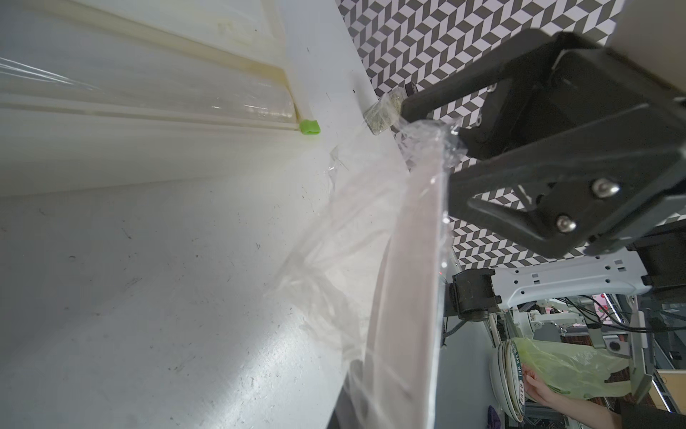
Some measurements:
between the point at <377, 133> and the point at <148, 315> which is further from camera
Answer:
the point at <377, 133>
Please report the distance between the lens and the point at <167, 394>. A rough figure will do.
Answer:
~175 millimetres
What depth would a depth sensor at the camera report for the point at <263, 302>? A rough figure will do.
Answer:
~249 millimetres
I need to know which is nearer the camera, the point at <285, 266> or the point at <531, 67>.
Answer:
the point at <531, 67>
